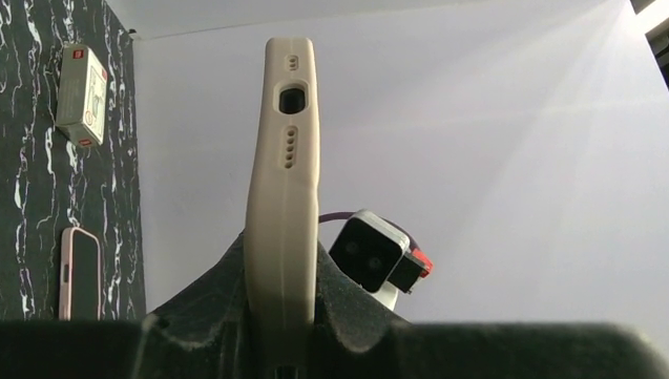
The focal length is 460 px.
| the surface at (322, 321) distance to camera | 8.0 cm |
| nearest pick (the surface at (534, 352), the surface at (642, 124)) | The surface at (534, 352) |
| the surface at (631, 61) z distance from camera | 90.0 cm |
| the surface at (72, 378) depth (from camera) | 3.0 cm |
| the surface at (476, 177) z distance from camera | 83.1 cm |
| the surface at (576, 107) depth (from camera) | 87.0 cm |
